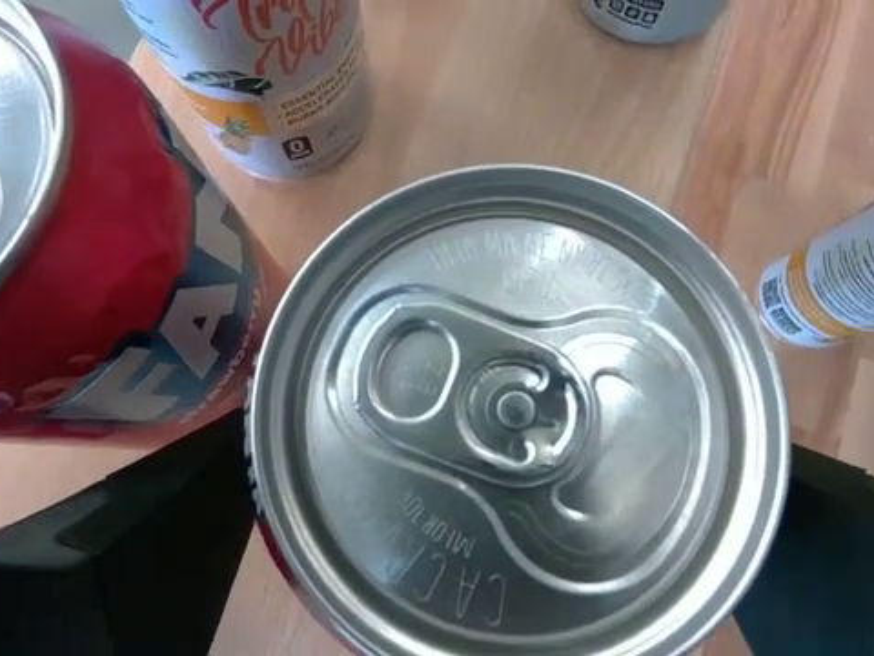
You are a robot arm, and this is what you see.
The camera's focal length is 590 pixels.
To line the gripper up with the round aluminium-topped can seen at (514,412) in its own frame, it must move 0.02 m up.
